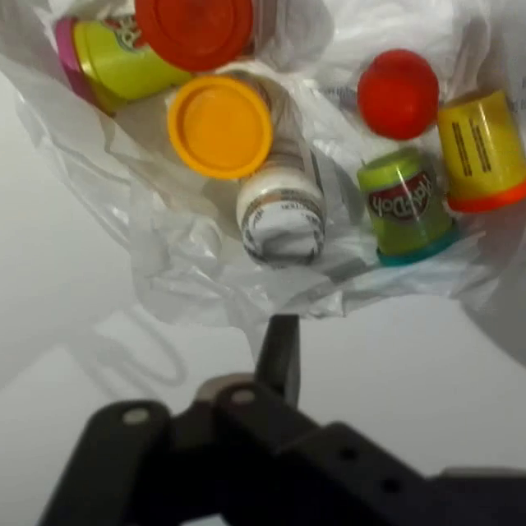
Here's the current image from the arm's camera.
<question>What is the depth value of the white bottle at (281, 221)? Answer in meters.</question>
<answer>About 0.29 meters.</answer>
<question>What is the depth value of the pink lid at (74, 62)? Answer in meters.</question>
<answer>About 0.29 meters.</answer>
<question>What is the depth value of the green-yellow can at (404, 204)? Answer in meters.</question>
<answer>About 0.33 meters.</answer>
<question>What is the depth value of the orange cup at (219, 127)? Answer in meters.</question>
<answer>About 0.30 meters.</answer>
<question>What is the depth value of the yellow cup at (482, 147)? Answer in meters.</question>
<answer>About 0.32 meters.</answer>
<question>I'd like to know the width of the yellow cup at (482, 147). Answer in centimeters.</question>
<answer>Somewhere near 4 centimeters.</answer>
